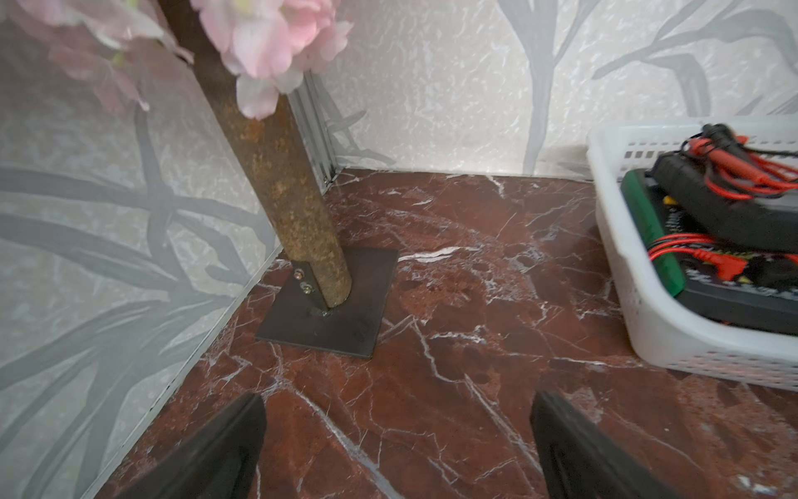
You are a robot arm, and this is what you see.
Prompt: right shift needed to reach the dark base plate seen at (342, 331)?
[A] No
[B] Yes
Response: A

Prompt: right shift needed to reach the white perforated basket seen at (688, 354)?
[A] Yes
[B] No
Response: A

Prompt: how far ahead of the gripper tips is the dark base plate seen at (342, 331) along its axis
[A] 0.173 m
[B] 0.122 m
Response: A

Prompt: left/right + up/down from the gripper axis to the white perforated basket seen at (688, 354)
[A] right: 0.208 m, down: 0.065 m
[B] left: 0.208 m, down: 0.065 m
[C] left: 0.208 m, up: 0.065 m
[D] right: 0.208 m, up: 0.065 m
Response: A

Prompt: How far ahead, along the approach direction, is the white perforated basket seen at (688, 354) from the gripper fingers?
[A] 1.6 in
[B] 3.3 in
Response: B

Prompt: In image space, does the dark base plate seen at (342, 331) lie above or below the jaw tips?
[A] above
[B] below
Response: A

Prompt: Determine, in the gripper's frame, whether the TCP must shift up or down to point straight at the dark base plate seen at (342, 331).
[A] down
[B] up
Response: A

